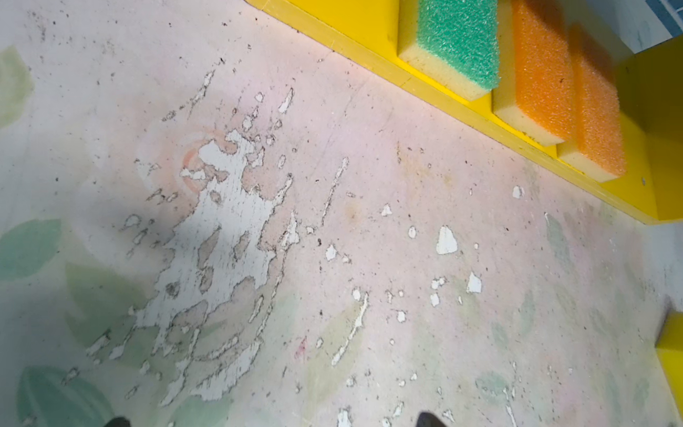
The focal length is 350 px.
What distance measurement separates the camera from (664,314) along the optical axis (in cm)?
47.3

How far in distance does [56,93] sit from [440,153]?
224 mm

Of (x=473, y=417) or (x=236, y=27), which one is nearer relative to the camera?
(x=236, y=27)

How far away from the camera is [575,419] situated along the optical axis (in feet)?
1.02

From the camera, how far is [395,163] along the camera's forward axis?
0.23 metres

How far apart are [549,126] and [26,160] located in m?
0.33

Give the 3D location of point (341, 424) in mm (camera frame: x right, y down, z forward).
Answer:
(-1, 96, 173)

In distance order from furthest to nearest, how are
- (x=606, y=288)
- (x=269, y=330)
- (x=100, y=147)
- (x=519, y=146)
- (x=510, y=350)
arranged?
(x=606, y=288), (x=519, y=146), (x=510, y=350), (x=269, y=330), (x=100, y=147)

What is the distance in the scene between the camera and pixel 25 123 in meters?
0.11

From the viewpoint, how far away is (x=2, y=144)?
0.337 feet

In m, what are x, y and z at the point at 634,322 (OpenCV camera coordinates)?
(0.282, 0.102, 0.414)

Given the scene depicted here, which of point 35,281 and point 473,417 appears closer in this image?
point 35,281

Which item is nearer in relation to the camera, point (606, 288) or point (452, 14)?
point (452, 14)

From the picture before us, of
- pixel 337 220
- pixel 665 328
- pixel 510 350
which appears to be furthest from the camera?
pixel 665 328

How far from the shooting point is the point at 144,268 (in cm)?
12.6

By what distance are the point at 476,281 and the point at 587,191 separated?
20.5cm

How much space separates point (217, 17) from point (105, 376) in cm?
15.6

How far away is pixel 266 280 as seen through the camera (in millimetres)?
160

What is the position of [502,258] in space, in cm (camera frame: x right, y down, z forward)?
(11.3, 3.2, 28.6)

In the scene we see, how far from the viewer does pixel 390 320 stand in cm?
20.5

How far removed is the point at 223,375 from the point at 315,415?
2.00 inches

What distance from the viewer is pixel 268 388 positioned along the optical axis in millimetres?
151

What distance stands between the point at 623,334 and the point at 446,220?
26.1cm
